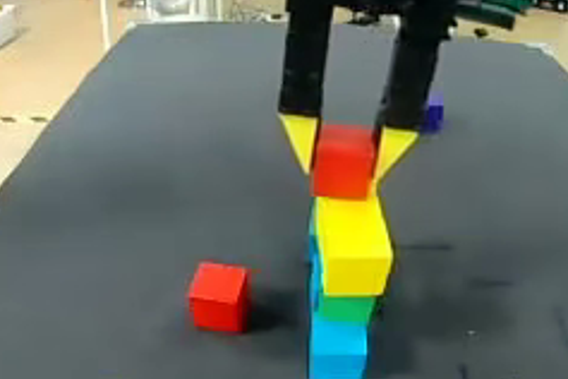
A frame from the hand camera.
<question>If the robot finishes with the red cube seen at x=219, y=289 and moves on to the yellow cube seen at x=348, y=224, is its sideways motion in the image to the left or right? Answer in JSON.</question>
<answer>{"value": "right"}</answer>
<question>Viewing this image upside down (turned, not mirrored), which side of the yellow cube seen at x=348, y=224 is the red cube seen at x=219, y=289 on, right or left? Answer in JSON.</question>
<answer>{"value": "right"}</answer>
